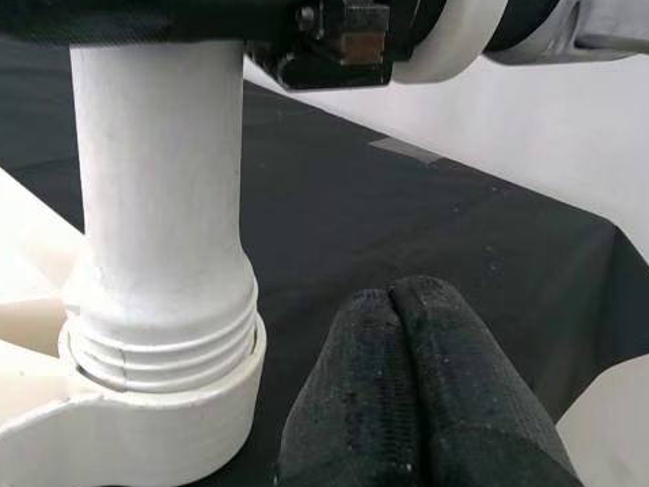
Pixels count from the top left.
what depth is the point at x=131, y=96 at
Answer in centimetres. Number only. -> 13.3
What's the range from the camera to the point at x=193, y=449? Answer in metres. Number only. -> 0.176
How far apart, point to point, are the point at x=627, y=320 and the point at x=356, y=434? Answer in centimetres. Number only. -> 41.8
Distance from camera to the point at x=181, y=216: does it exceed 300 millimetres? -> No.
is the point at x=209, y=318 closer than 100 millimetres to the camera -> No.
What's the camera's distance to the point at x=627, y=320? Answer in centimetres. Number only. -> 40.9
